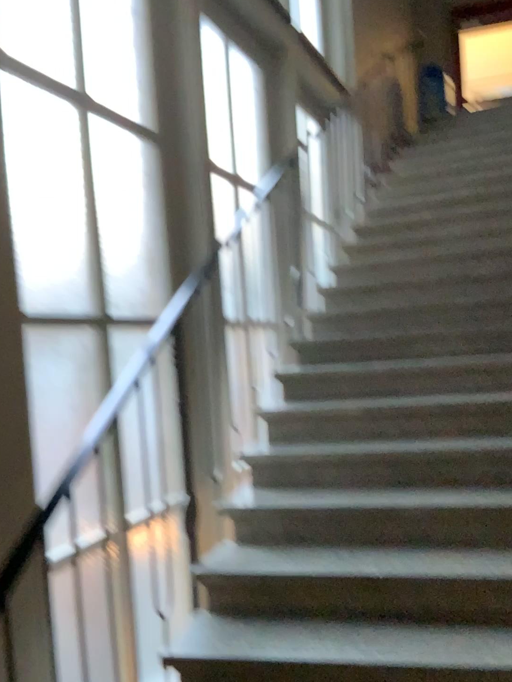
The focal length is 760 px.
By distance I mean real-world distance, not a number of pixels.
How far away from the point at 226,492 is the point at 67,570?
5.55 ft

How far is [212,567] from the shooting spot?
2616 millimetres

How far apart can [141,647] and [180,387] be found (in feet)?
4.41

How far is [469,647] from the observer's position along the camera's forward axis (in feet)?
7.01

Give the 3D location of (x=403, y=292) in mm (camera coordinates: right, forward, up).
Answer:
(848, 4376, 280)

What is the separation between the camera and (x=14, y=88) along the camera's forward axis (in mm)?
2754

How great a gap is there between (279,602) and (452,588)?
569mm

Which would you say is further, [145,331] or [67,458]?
[145,331]

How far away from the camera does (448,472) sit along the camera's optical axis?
2.88m

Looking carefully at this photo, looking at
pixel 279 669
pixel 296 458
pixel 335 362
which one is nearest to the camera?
pixel 279 669

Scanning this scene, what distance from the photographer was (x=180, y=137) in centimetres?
375

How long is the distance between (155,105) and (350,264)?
5.79 feet

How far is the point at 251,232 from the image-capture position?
4.03 meters

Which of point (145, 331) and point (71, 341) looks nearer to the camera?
point (71, 341)

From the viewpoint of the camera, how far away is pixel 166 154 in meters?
3.75

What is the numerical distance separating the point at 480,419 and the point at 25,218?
199 centimetres

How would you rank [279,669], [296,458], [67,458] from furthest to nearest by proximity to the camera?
[296,458]
[67,458]
[279,669]

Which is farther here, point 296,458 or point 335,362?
point 335,362

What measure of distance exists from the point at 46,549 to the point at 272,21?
3.83 metres

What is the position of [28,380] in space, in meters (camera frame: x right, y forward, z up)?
(-0.79, 2.64, -0.14)

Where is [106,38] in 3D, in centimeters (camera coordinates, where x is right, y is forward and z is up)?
(-70, 365, 142)

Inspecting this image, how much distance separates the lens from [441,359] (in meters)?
3.65

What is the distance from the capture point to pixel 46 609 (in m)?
1.97
